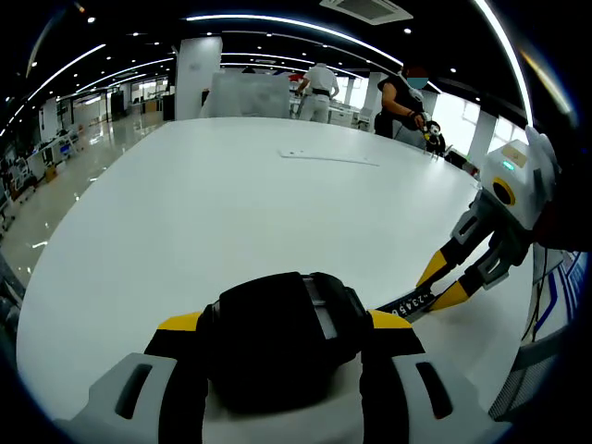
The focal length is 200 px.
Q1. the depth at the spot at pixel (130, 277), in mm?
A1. About 143 millimeters.

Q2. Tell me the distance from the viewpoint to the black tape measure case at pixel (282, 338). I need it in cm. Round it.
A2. About 6 centimeters.

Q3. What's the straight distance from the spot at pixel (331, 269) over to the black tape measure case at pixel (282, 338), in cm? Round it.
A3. About 14 centimeters.

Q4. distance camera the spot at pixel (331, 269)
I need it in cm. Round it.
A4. About 20 centimeters.

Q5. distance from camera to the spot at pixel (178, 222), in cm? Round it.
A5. About 22 centimeters.

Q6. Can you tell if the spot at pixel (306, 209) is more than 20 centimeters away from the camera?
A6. Yes.

